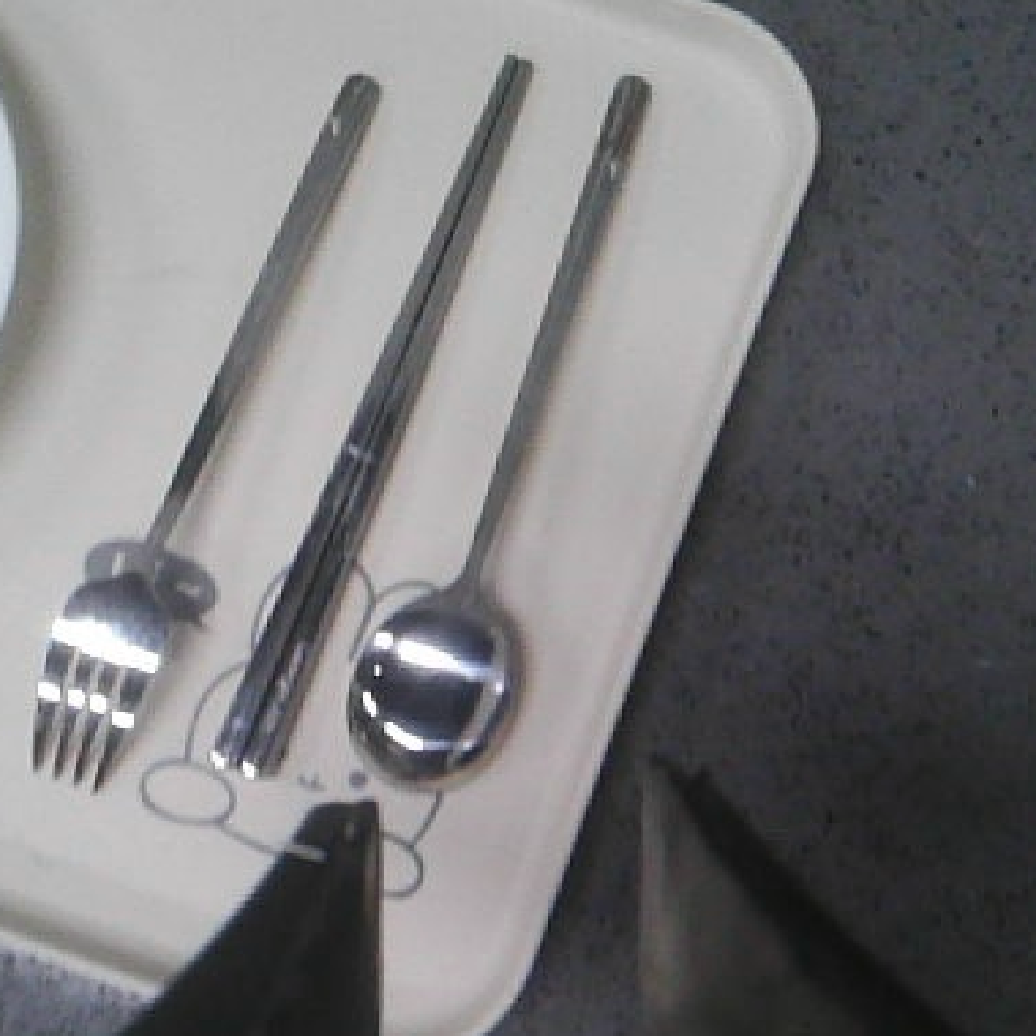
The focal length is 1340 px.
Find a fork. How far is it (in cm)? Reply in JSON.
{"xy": [107, 650], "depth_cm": 30.8}
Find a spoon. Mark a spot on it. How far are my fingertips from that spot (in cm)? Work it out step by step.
Where the fingertips would meet: pixel (530, 898), depth ≈ 11.7 cm
Spoon: pixel (440, 669), depth ≈ 31.0 cm
Forward = object depth − fingertip depth = 31.0 − 11.7 = 19.3 cm
Right of the fingertips ≈ -1.6 cm
Down from the fingertips ≈ 0.0 cm
Distance = √(forward² + right² + down²) = √(19.3² + (-1.6)² + 0.0²) = 19.4 cm
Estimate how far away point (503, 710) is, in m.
0.311
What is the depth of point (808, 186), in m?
0.339
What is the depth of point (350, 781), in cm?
31.0
